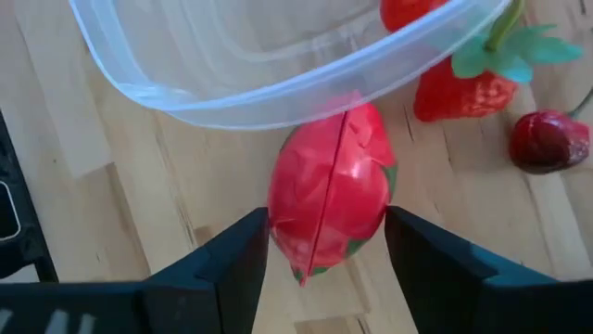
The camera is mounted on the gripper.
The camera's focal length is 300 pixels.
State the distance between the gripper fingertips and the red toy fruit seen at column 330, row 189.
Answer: About 2.0 centimeters straight-line.
